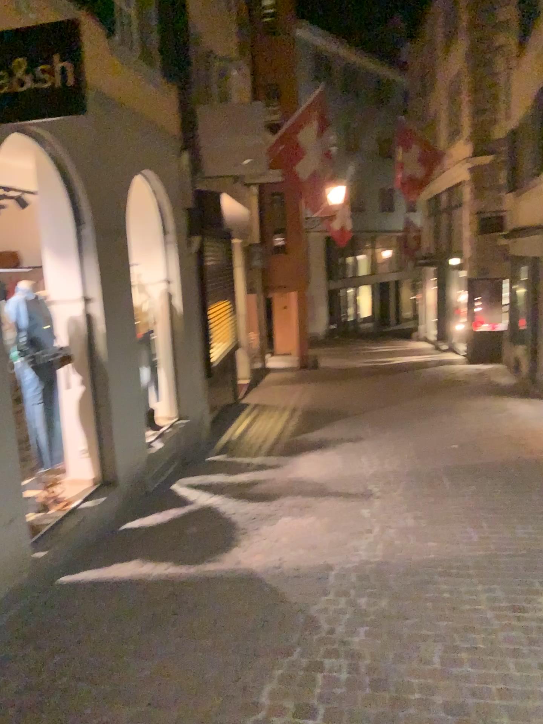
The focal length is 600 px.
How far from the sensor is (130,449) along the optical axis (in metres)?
4.96

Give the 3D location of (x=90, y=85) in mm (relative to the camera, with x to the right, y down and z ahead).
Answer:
(-1397, -2092, 4691)

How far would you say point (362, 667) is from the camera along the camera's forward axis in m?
2.71

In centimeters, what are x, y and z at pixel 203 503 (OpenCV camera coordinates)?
(-55, 123, 496)

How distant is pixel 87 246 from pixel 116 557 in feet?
7.35

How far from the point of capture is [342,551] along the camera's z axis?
398cm

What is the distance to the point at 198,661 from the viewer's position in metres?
2.78

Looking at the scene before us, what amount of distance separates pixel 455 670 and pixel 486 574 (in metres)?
1.06

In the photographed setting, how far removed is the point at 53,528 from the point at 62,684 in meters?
1.43

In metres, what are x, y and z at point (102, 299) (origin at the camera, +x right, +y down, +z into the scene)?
(-1.30, -0.42, 4.64)

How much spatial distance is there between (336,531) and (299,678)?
5.62 feet

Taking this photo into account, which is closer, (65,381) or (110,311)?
(65,381)

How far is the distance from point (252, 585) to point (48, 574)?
4.18ft

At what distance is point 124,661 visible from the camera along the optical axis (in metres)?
2.81

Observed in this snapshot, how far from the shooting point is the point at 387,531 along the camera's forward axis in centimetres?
429

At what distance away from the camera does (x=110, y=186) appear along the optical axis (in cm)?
475

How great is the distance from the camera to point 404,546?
4.05 m

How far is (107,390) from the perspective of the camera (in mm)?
4734

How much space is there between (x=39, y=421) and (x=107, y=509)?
0.96 metres
